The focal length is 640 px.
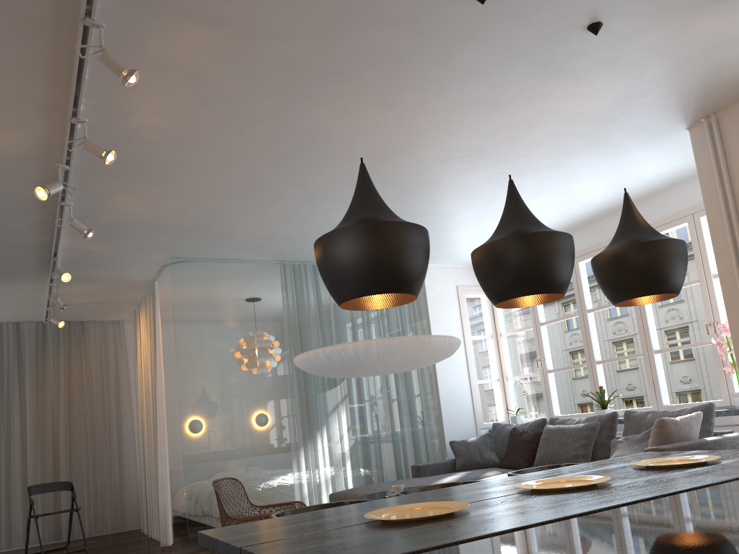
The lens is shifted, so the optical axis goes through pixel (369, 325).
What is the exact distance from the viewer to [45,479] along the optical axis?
7.80 meters

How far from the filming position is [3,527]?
751 cm

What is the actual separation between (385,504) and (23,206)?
3.55m

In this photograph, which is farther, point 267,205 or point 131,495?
point 131,495

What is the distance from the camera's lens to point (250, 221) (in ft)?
17.5

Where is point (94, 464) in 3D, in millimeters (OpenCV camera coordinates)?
(-3522, 1791, 8164)

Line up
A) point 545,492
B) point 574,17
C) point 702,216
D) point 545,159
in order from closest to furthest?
point 545,492 < point 574,17 < point 545,159 < point 702,216

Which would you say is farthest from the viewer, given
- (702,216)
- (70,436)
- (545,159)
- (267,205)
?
(70,436)

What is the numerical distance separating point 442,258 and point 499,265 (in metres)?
4.88

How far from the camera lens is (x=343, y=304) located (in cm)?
232

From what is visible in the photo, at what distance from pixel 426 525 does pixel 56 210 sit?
12.9 ft

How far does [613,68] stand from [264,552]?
317 cm

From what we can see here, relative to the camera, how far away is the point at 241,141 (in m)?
3.90

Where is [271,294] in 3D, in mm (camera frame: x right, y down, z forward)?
(-995, -309, 6495)

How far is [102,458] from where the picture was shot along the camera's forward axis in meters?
8.22

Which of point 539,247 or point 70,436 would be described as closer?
point 539,247

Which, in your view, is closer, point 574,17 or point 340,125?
point 574,17

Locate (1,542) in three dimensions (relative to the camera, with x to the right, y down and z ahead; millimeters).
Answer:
(-4308, 2540, 7463)

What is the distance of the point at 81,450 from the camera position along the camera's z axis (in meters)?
8.08

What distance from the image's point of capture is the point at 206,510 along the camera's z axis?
19.0ft

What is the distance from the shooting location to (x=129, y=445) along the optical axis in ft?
27.3

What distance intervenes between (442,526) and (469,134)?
2.98m

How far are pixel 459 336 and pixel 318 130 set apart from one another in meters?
4.10
